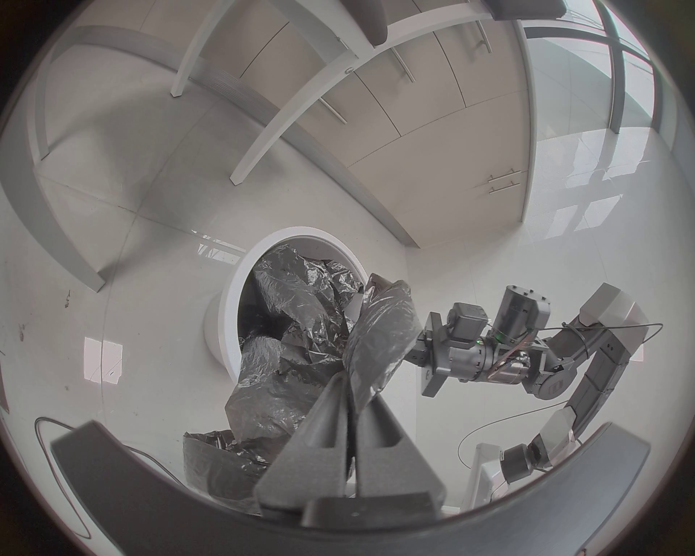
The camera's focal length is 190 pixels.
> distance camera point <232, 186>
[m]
It's roughly 0.386 meters from the lens.
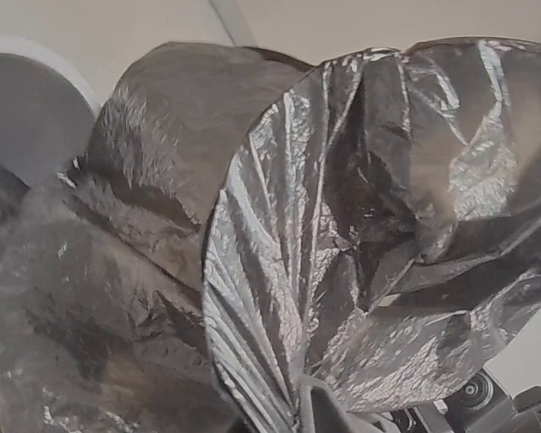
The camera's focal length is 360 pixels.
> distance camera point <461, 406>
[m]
It's roughly 0.158 meters from the lens.
